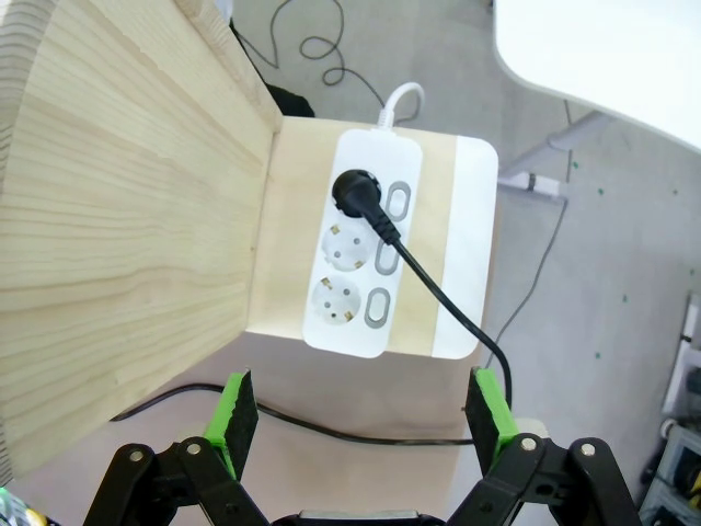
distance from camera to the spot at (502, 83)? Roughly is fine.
Approximately 123 cm.
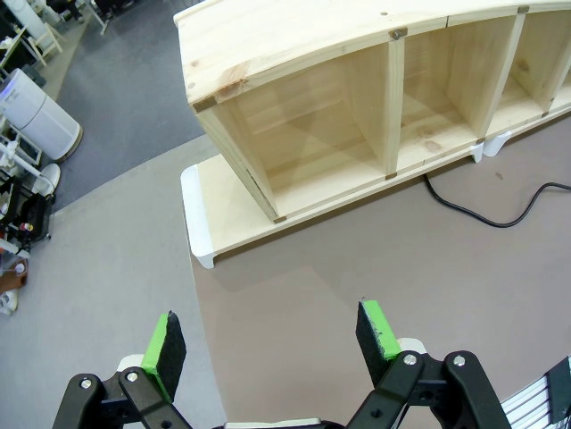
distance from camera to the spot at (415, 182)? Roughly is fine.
Approximately 54 cm.
